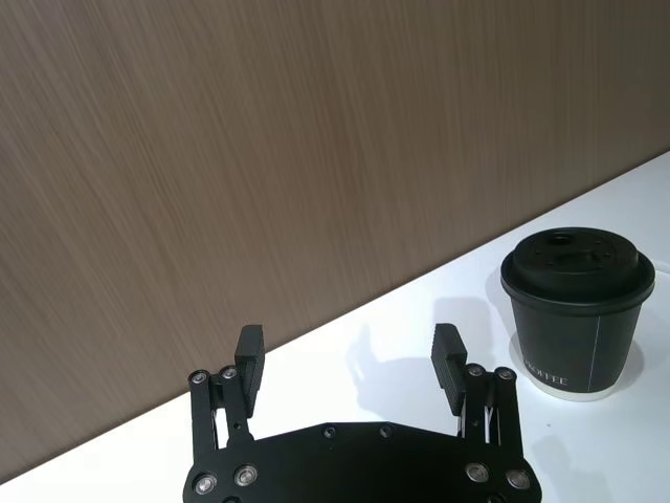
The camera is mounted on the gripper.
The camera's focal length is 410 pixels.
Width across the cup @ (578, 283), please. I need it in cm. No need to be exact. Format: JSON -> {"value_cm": 8}
